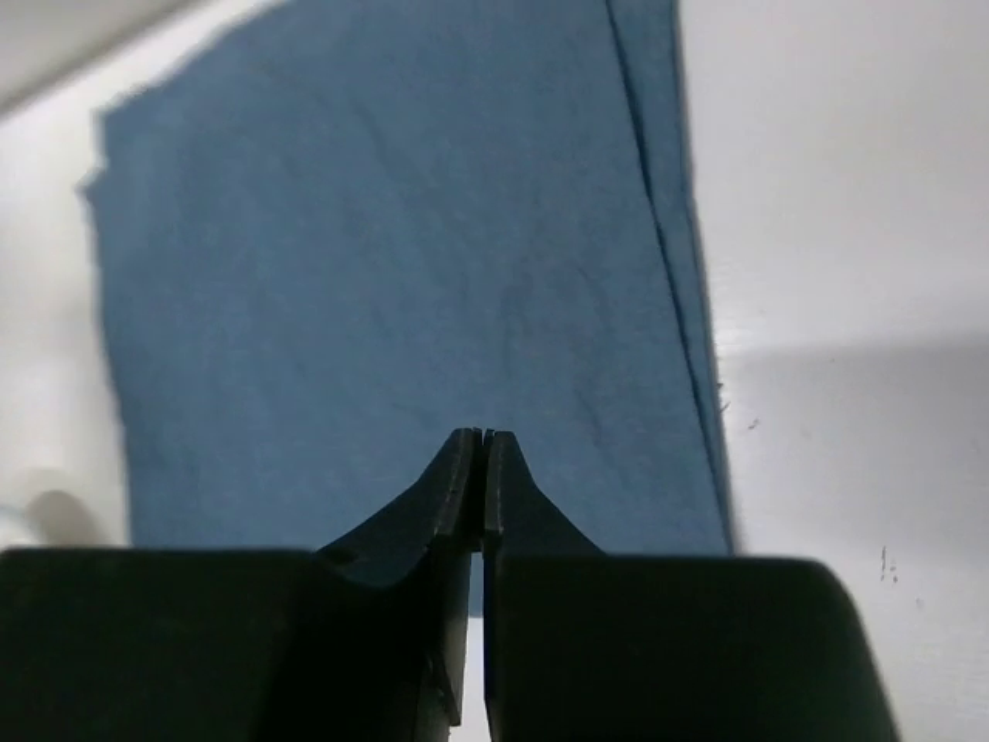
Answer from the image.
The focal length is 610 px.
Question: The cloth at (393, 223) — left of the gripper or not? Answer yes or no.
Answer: yes

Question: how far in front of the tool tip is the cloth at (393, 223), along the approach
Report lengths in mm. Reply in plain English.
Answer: To be level with the cloth at (393, 223), the gripper must still advance 202 millimetres.

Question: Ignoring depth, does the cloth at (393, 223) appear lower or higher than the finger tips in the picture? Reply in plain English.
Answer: The cloth at (393, 223) is higher in the picture.

